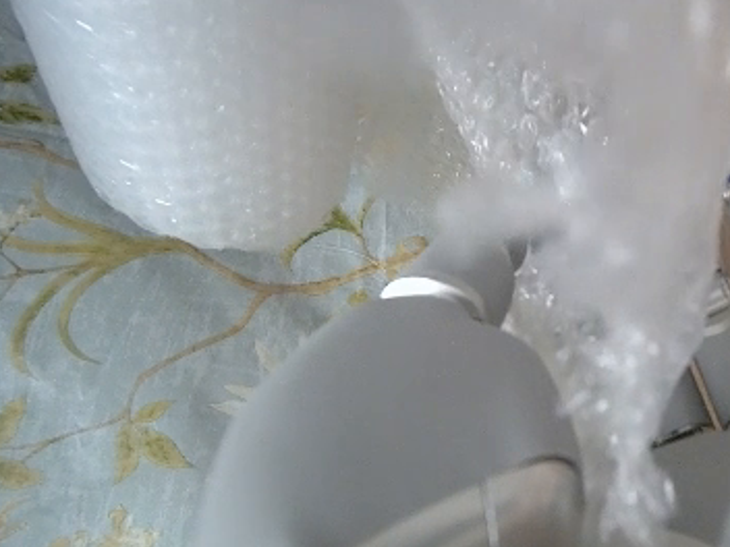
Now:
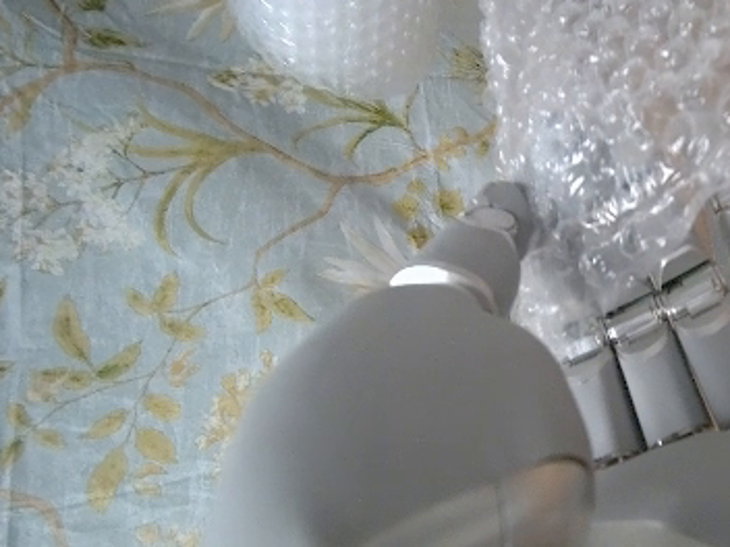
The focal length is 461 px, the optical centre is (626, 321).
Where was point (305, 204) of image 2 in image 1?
[217, 317]
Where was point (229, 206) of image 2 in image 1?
[118, 316]
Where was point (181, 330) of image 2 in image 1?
[12, 474]
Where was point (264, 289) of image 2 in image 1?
[137, 424]
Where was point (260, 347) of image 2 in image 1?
[112, 501]
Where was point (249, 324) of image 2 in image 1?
[106, 470]
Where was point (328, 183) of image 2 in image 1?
[253, 292]
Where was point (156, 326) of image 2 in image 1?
out of view
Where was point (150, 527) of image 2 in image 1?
out of view
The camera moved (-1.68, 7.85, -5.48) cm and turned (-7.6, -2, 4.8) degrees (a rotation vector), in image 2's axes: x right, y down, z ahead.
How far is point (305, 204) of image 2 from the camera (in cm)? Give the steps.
In image 1: (217, 317)
Lens distortion: small, but non-square pixels can throw off triangulation
Estimated depth ≈ 45.3 cm
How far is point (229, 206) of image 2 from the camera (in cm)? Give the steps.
In image 1: (118, 316)
Lens distortion: small, but non-square pixels can throw off triangulation
Estimated depth ≈ 42.6 cm
